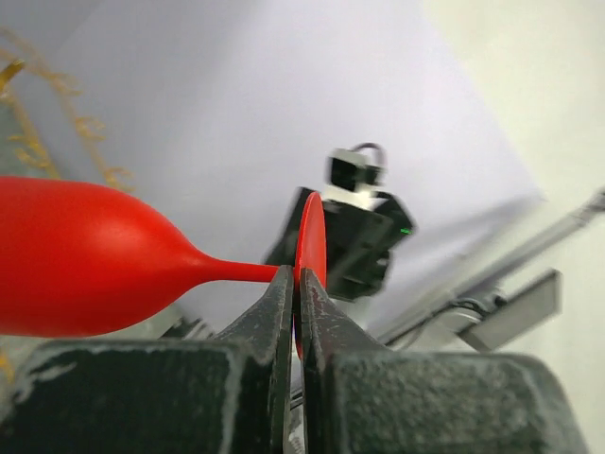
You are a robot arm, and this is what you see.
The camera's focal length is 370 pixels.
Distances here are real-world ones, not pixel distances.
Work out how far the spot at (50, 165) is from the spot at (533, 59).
About 1119 millimetres, straight-line.
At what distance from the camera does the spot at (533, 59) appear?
Approximately 774 millimetres.
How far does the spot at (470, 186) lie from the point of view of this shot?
820 millimetres, roughly.
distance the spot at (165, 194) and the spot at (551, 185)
~887 millimetres
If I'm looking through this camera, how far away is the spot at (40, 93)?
Estimated at 894 millimetres.
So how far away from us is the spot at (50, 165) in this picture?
880 millimetres from the camera.
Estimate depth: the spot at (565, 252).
Somewhere near 867 millimetres.
